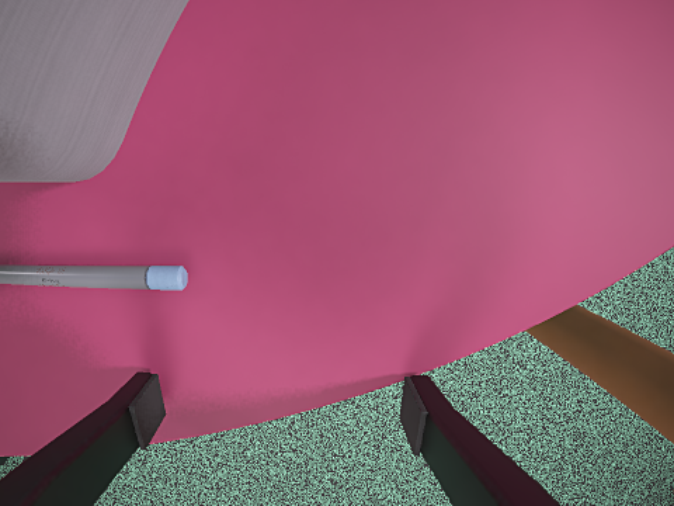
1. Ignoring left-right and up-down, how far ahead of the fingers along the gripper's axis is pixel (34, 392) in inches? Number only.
0.2
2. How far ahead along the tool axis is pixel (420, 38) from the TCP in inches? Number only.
0.2
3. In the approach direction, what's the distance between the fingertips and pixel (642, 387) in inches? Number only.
5.7
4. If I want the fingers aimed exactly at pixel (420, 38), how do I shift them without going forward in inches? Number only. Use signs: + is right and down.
+1.7, -4.5
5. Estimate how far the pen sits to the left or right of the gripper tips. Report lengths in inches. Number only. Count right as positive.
-2.5
